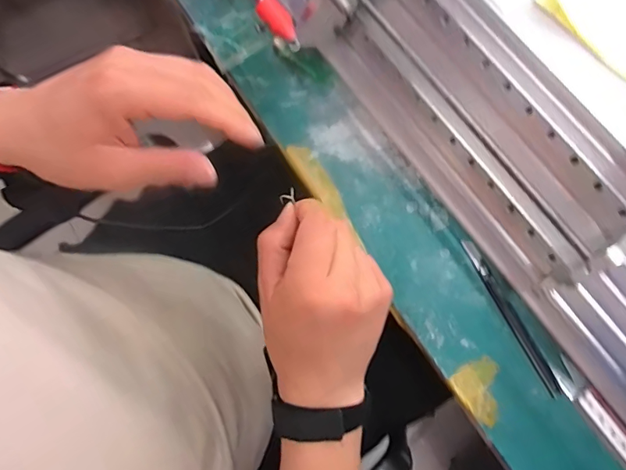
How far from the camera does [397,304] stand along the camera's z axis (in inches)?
17.48

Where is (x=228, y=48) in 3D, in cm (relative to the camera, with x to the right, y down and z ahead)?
(-9.4, -20.8, 52.4)

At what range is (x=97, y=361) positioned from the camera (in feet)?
1.033

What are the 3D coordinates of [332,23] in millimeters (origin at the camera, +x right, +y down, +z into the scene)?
(18, -196, 437)

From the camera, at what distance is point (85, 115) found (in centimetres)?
28.3

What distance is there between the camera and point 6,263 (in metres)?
0.335

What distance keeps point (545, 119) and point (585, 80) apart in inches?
1.70

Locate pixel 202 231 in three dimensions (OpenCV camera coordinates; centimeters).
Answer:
(-14.2, -0.5, 60.6)

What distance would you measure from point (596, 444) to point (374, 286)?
275 mm

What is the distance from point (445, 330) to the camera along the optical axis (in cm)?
43.5

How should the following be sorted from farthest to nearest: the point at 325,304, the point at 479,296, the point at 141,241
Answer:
the point at 141,241 → the point at 479,296 → the point at 325,304

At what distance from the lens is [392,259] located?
45.5 cm

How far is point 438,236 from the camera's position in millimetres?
455

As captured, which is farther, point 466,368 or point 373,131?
point 373,131

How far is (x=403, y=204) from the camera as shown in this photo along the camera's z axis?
0.460 metres

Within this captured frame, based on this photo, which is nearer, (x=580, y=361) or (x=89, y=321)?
(x=89, y=321)

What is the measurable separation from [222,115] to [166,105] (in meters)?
0.035

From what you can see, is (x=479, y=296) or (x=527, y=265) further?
(x=479, y=296)

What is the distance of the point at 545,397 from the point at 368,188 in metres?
0.249

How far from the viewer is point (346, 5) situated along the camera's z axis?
367 millimetres

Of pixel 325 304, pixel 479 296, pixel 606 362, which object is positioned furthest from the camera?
pixel 479 296

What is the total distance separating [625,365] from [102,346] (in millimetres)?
403

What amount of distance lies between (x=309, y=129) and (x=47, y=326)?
298 mm
